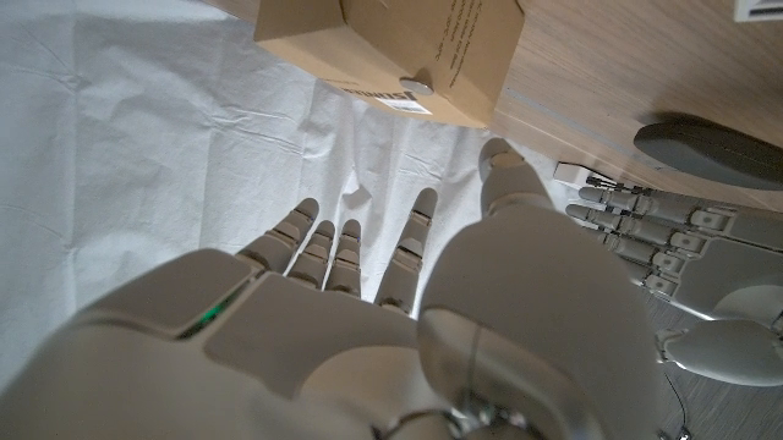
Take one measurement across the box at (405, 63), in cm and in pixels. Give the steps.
Physical span: about 17.0 cm
Opposite edges: (294, 63), (509, 63)
Apparent span = 509 - 294 = 215 px
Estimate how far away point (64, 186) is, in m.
0.513
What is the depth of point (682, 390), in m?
1.334
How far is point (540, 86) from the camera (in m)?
0.331
